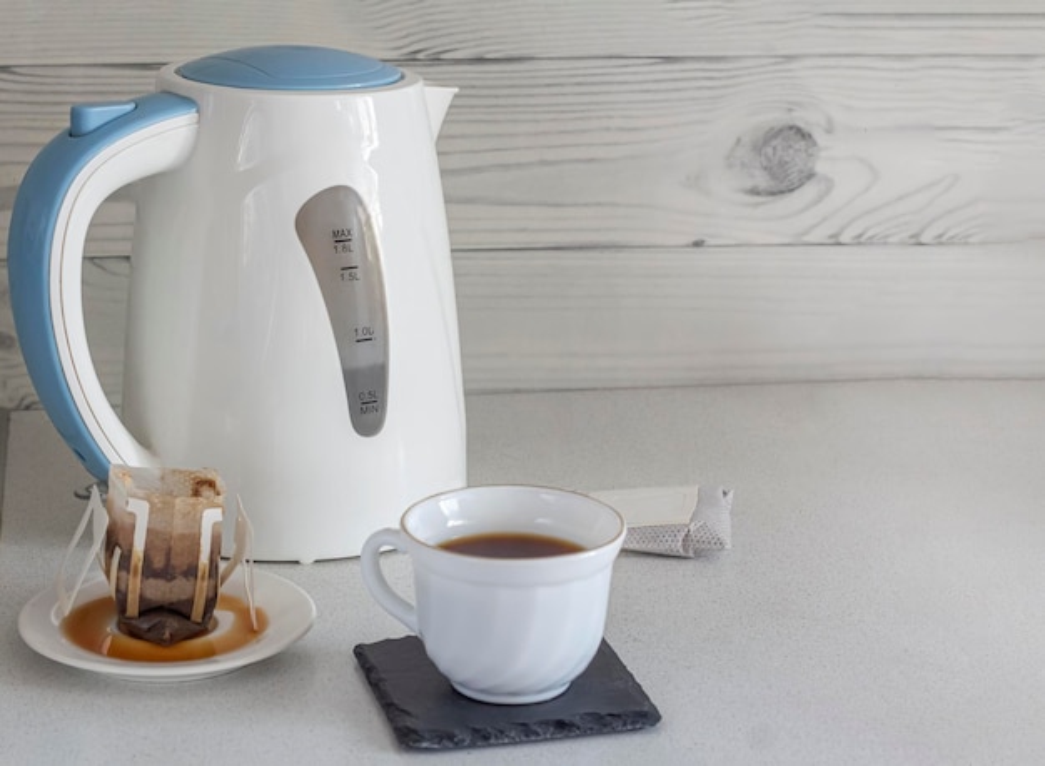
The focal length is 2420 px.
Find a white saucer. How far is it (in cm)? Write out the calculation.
Location: (266, 645)
Opposite edges: (25, 641), (312, 621)
Size in pixels = sqrt((312 - 25)^2 + (641 - 621)^2) = 288 px
True size ≈ 12.0 cm
Distance from the camera = focal length * true size / size in pixels = 2420 * 12.0 / 288 = 100.8 cm
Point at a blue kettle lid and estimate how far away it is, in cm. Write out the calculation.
Location: (291, 69)
Opposite edges: (179, 67), (401, 70)
Size in pixels = sqrt((401 - 179)^2 + (70 - 67)^2) = 222 px
True size ≈ 10.1 cm
Distance from the camera = focal length * true size / size in pixels = 2420 * 10.1 / 222 = 110.1 cm
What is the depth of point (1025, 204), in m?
1.459
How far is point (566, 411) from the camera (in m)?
1.397
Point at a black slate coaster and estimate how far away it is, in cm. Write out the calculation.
Location: (498, 723)
Opposite edges: (374, 693), (658, 713)
Size in pixels = sqrt((658 - 374)^2 + (713 - 693)^2) = 285 px
True size ≈ 11.3 cm
Distance from the camera = focal length * true size / size in pixels = 2420 * 11.3 / 285 = 96.0 cm
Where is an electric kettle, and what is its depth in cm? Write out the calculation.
Location: (259, 291)
Opposite edges: (174, 65), (359, 546)
Size in pixels = sqrt((359 - 174)^2 + (546 - 65)^2) = 515 px
True size ≈ 23.4 cm
Distance from the camera = focal length * true size / size in pixels = 2420 * 23.4 / 515 = 110.0 cm
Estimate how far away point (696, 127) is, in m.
1.410
